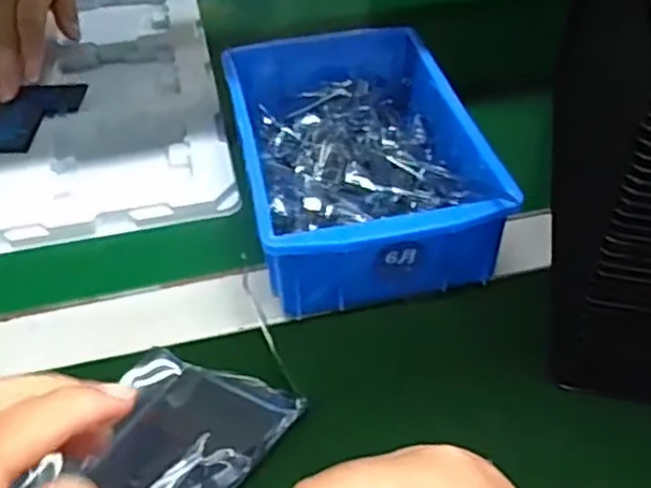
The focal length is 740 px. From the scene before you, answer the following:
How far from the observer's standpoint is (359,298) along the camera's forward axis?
39.5 centimetres

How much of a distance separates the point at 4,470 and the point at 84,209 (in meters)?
0.306

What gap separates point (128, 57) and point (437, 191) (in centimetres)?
31.7

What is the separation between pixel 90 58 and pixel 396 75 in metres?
0.256

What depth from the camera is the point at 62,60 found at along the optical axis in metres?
0.586

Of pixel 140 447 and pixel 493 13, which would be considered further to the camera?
pixel 493 13

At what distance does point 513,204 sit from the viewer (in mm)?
359

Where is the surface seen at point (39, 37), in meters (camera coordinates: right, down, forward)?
(-0.211, -0.153, 0.542)

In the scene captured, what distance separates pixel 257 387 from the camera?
0.367 m

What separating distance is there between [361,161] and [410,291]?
0.085 meters

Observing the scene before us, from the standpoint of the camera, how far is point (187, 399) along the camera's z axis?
36.2cm

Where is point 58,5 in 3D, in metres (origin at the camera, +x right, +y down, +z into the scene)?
(-0.208, -0.186, 0.572)

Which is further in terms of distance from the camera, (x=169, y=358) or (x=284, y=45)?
(x=284, y=45)

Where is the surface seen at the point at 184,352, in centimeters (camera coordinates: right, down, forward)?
(-7.3, 5.6, 38.4)

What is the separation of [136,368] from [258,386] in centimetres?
6.3

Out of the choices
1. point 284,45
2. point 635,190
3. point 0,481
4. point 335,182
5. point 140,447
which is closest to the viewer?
point 0,481

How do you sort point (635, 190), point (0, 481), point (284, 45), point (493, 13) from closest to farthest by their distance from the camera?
point (0, 481) < point (635, 190) < point (284, 45) < point (493, 13)

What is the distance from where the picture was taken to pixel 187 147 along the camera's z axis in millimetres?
495

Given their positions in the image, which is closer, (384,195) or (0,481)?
(0,481)

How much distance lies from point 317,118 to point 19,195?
19.6 cm

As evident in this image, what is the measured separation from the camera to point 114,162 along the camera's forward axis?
0.501 m

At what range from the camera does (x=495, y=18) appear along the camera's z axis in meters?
0.632

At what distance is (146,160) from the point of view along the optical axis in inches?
19.78
